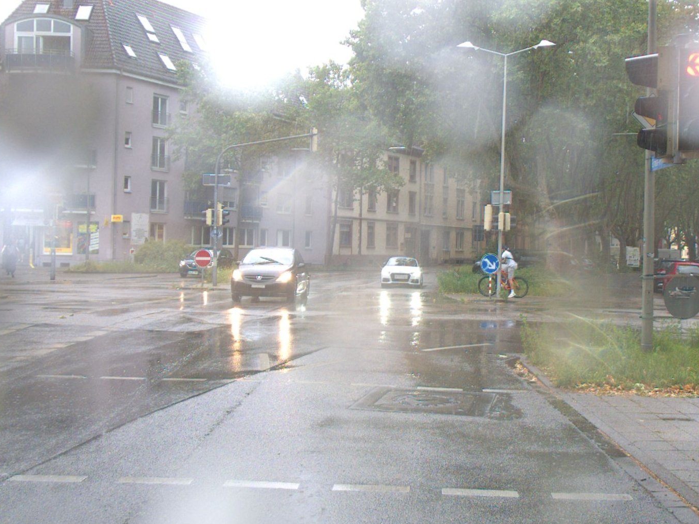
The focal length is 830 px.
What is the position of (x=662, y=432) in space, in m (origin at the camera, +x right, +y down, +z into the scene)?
(2.67, 1.39, 6.96)

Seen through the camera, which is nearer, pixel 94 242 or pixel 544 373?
pixel 544 373

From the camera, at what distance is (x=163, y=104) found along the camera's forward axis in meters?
57.9

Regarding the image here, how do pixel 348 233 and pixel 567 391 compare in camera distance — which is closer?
pixel 567 391

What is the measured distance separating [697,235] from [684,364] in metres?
3.53

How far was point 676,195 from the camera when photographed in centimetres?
710

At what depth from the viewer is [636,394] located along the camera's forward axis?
347 inches

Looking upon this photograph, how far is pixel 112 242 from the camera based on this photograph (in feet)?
176

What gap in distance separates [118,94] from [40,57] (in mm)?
5018

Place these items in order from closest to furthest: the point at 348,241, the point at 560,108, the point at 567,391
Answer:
the point at 567,391, the point at 560,108, the point at 348,241

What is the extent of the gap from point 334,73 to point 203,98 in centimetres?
1223

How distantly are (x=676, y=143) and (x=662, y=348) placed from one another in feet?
15.9

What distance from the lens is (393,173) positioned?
225 feet

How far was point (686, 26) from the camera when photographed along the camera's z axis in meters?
6.90

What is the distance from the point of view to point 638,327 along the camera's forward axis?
1162cm

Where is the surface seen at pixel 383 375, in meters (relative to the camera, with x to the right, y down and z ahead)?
(0.42, 1.29, 9.96)

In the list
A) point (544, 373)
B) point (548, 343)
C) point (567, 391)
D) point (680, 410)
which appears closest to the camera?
point (680, 410)

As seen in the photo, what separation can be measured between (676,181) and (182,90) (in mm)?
53856

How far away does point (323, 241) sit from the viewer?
72.7m

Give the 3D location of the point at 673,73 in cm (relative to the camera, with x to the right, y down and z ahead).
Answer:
(278, -154, 694)

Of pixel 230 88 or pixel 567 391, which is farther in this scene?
pixel 230 88

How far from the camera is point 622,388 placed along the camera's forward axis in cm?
902

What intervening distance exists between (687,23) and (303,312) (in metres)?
12.7
